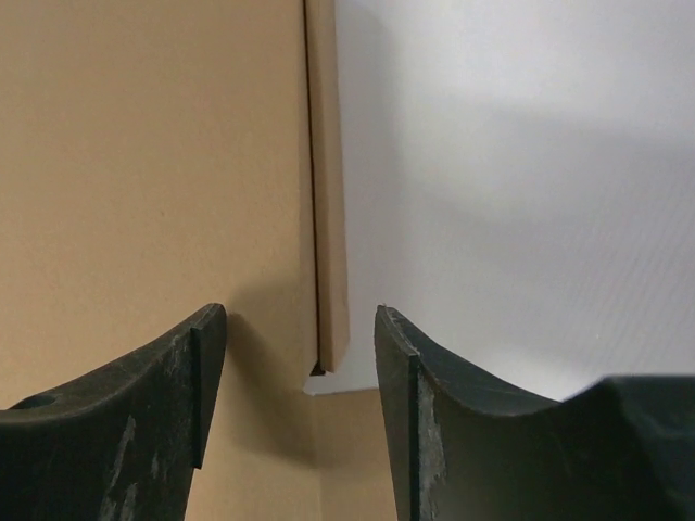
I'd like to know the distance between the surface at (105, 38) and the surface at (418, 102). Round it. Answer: 0.14 m
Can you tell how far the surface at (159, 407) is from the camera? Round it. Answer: 0.08 m
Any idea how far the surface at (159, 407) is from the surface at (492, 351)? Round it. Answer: 0.18 m
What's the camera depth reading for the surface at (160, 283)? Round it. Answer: 0.16 m
